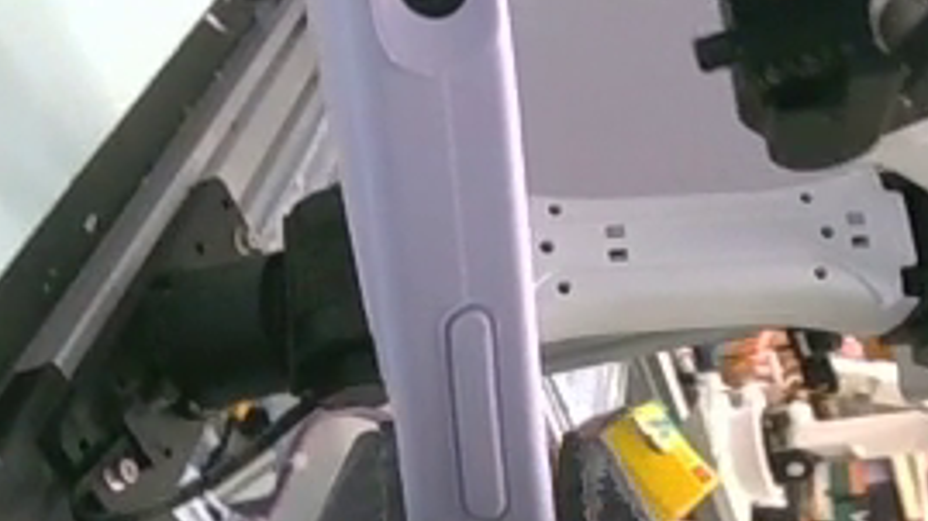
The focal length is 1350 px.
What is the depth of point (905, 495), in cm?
548.2
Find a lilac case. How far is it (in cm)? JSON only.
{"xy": [408, 122], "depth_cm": 10.3}
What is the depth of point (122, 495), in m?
0.545
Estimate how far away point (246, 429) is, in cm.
64.1
